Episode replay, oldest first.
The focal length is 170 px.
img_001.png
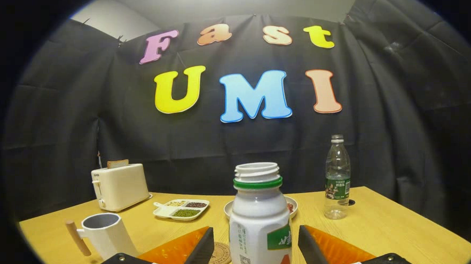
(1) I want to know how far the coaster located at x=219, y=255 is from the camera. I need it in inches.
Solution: 8.8
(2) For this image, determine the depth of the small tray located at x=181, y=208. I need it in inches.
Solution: 18.2
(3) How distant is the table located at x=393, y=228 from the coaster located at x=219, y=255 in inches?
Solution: 14.7
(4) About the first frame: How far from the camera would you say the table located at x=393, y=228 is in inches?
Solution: 7.8
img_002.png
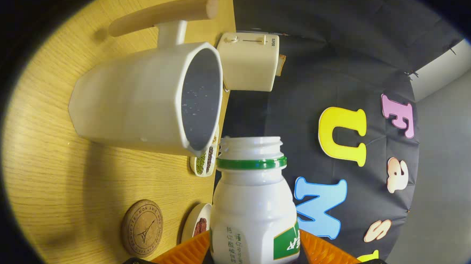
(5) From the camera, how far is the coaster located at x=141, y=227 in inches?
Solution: 6.6
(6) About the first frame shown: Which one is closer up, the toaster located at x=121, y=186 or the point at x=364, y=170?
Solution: toaster located at x=121, y=186
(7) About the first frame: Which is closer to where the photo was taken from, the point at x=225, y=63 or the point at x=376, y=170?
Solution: point at x=376, y=170
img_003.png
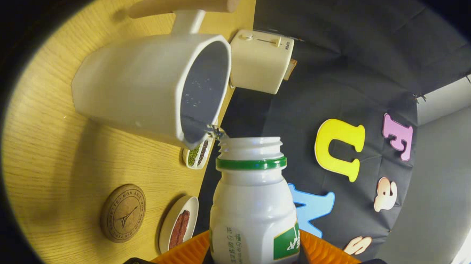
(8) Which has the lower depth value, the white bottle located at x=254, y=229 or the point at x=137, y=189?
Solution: white bottle located at x=254, y=229
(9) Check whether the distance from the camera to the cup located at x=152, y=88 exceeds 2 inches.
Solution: Yes.
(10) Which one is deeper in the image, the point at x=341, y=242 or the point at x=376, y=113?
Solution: point at x=376, y=113
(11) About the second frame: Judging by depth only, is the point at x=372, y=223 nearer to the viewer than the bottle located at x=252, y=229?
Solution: No.
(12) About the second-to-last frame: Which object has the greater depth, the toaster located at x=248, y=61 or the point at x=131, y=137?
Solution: toaster located at x=248, y=61
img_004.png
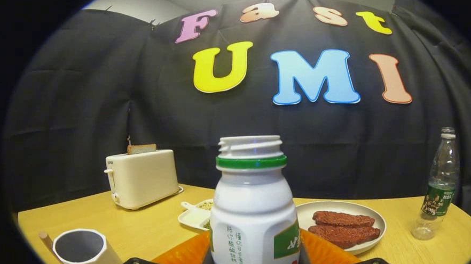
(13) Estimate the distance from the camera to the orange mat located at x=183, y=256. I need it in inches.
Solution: 3.2
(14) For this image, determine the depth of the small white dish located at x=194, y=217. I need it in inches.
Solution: 13.2
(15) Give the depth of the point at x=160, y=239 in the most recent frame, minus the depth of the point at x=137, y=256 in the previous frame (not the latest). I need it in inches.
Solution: 2.0
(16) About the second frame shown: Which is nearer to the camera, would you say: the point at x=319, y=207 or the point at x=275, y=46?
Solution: point at x=275, y=46
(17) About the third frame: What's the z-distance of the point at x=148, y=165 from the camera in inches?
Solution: 9.4
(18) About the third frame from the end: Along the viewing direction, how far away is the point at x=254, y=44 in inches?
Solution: 15.7
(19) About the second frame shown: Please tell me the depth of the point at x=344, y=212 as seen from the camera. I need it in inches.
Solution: 25.4
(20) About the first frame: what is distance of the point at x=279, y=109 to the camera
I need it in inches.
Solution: 32.3
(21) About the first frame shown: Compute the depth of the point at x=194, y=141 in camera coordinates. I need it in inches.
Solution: 34.2
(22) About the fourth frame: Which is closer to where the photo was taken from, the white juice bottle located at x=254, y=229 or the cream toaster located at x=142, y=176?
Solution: white juice bottle
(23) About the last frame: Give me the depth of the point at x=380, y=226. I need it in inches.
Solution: 7.0
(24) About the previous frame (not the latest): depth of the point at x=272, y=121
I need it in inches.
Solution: 31.4
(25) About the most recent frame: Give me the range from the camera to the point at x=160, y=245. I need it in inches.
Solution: 8.9
